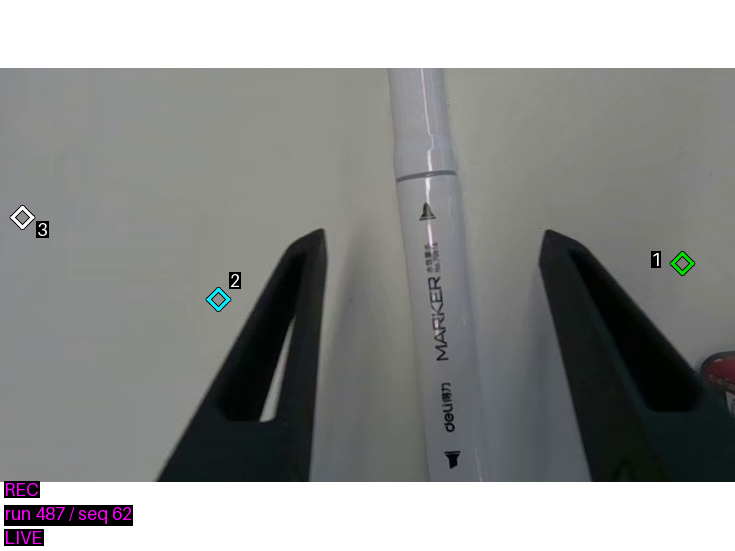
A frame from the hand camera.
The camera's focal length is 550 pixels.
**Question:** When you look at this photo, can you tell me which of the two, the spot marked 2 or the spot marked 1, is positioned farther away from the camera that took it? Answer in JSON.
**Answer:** {"result": "spot marked 2"}

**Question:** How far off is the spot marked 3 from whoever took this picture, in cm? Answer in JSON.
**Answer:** {"result_cm": 18.6}

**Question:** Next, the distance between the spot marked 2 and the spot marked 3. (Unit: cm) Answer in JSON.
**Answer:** {"result_cm": 7.6}

